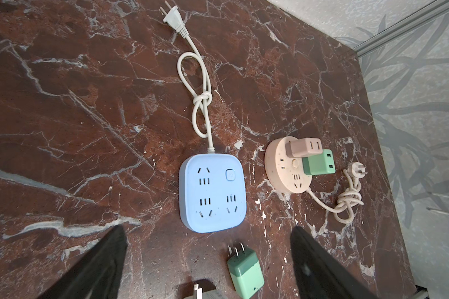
From the camera's view, which side of the green plug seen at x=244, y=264, left or right, is nearer to the gripper? left
Turning the photo 90 degrees so its left edge becomes the bottom, would the green plug be below or above the gripper? above
